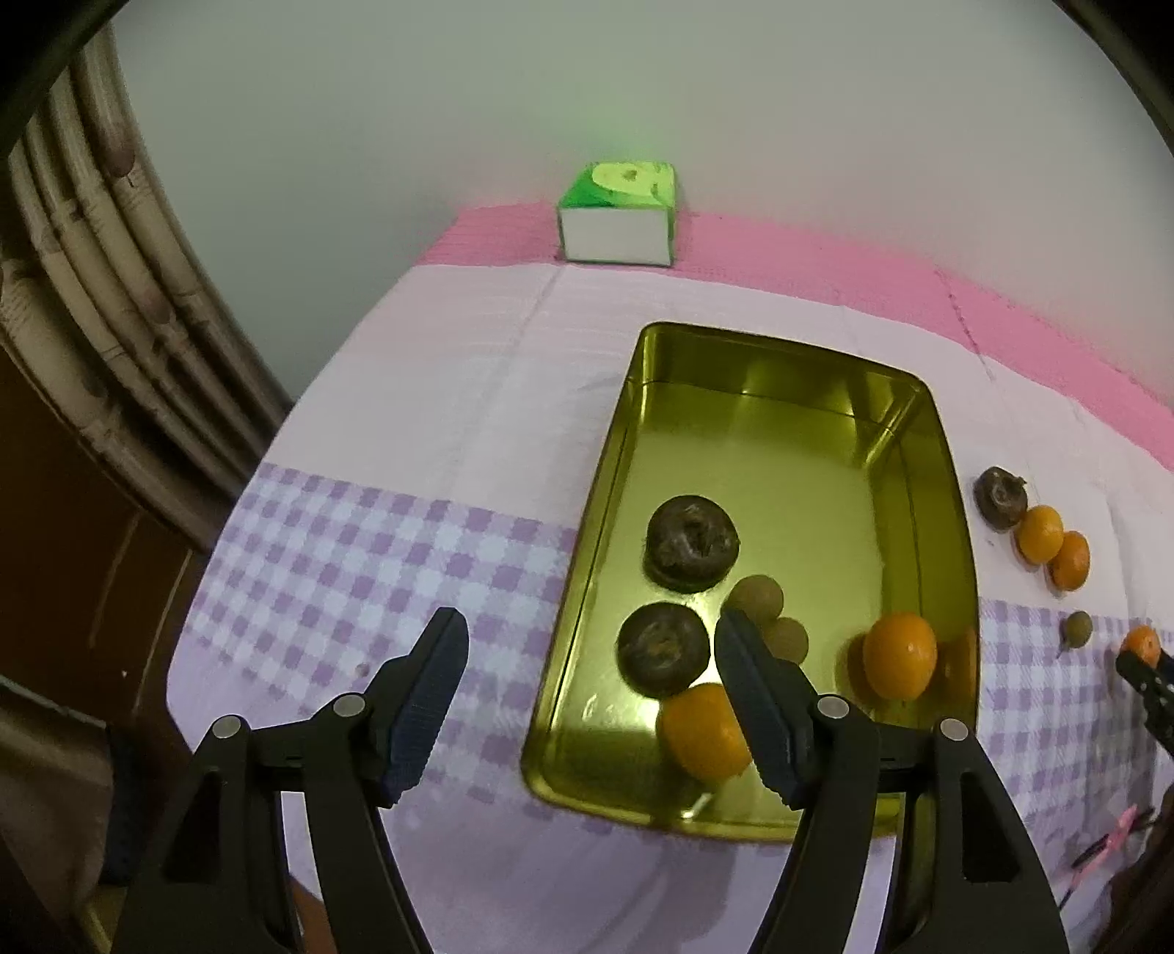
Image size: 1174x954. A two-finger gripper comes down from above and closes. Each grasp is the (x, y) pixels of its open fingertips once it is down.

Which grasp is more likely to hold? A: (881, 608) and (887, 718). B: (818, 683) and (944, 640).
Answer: A

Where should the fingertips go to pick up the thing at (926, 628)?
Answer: [[886, 723], [887, 603]]

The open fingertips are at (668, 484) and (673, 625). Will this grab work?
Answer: Yes

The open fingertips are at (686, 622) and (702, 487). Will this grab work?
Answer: Yes

